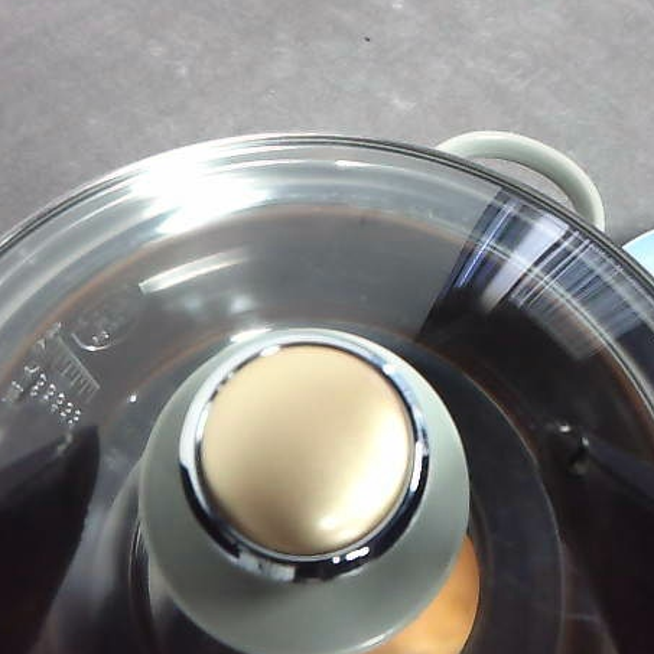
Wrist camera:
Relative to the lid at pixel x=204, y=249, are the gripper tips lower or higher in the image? lower
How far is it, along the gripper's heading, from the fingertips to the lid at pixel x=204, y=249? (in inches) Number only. 3.9
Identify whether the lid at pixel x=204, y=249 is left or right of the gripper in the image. left
